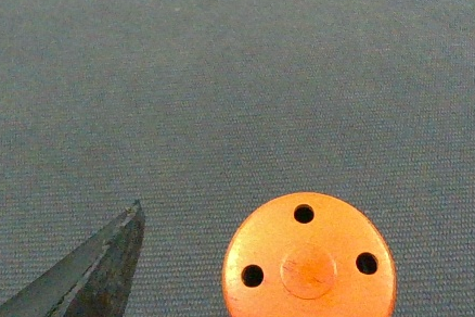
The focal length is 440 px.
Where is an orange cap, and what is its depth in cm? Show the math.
Location: (309, 280)
Opposite edges: (223, 285), (395, 282)
Size in pixels = sqrt((395 - 223)^2 + (285 - 282)^2) = 172 px
True size: about 4.2 cm
Depth = focal length * true size / size in pixels = 440 * 4.2 / 172 = 10.7 cm
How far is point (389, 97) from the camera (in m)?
0.248
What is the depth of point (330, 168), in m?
0.221
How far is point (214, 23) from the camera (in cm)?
30.3
